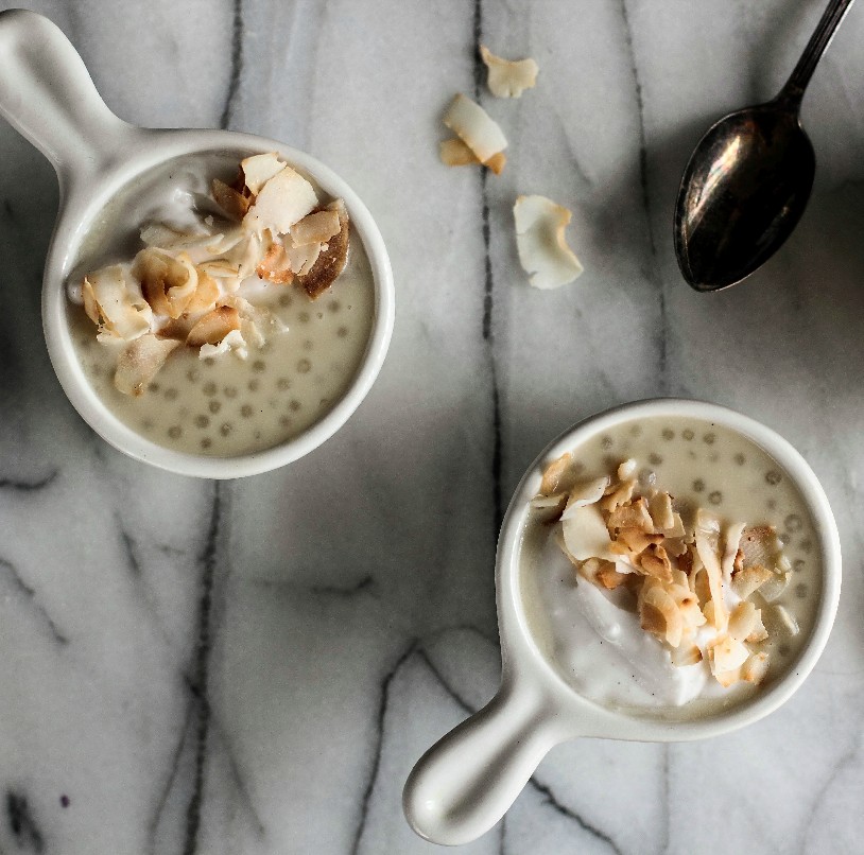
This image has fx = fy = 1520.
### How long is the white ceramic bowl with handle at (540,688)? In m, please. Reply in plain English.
The true length of the white ceramic bowl with handle at (540,688), not its pixel size, is 0.150 meters.

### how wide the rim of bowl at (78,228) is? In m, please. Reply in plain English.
The real width of the rim of bowl at (78,228) is roughly 0.102 meters.

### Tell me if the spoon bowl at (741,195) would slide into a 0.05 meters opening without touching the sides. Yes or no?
Yes

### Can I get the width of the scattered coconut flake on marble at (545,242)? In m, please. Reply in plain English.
Edge to edge, the scattered coconut flake on marble at (545,242) spans 0.016 meters.

